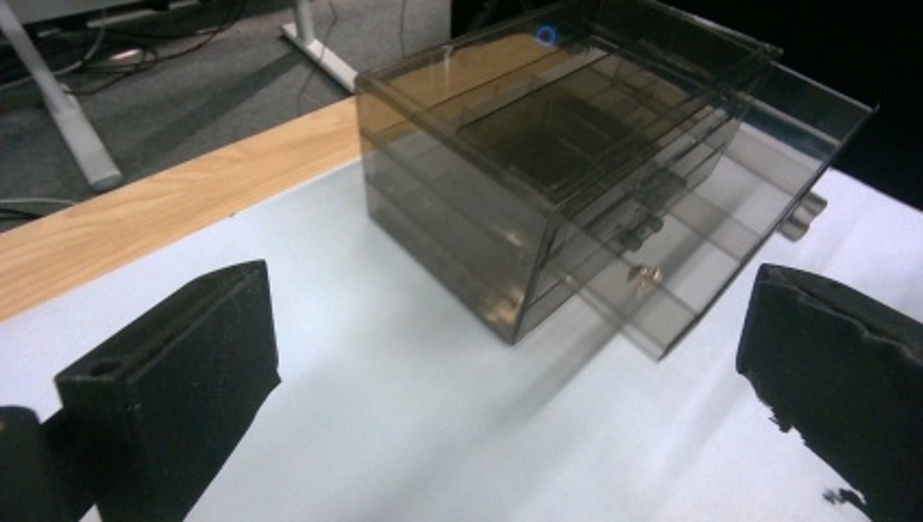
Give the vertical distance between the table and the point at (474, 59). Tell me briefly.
It's 8.8 centimetres up.

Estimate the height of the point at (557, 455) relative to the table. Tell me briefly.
It's 0.0 centimetres up.

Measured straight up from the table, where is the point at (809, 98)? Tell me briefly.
It's 8.7 centimetres up.

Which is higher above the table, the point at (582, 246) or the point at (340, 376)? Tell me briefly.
The point at (582, 246) is higher.

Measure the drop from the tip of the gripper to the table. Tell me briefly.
The drop is 14.3 centimetres.

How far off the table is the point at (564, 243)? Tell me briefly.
Its height is 8.9 centimetres.

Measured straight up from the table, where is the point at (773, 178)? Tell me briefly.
Its height is 7.4 centimetres.

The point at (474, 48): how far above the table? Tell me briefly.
Its height is 9.5 centimetres.

